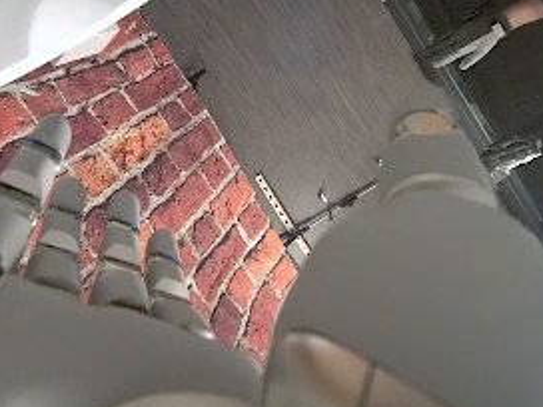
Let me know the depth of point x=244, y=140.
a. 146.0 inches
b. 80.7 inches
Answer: b.
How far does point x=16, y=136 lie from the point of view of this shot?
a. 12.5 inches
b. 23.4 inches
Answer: b.
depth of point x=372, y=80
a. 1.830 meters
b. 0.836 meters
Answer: a.
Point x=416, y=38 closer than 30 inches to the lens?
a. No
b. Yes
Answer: a.
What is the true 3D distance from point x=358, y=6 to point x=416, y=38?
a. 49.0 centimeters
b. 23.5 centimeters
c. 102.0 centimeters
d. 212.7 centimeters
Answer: b.
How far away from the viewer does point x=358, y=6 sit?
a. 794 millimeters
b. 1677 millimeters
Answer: b.
